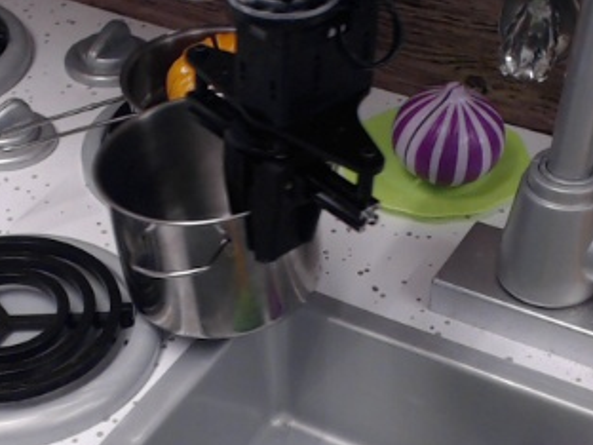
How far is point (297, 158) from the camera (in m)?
0.42
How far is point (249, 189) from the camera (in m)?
0.46
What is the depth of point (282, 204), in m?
0.43
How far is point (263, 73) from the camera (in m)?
0.41
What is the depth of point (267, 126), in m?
0.42
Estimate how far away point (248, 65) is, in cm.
41.0
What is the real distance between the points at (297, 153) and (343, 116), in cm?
2.1
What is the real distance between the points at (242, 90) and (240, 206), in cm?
5.3
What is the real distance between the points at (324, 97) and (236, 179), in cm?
4.9
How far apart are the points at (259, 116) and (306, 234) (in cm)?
6.4
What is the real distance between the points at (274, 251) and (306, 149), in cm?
4.7
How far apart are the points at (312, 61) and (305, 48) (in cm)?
0.8
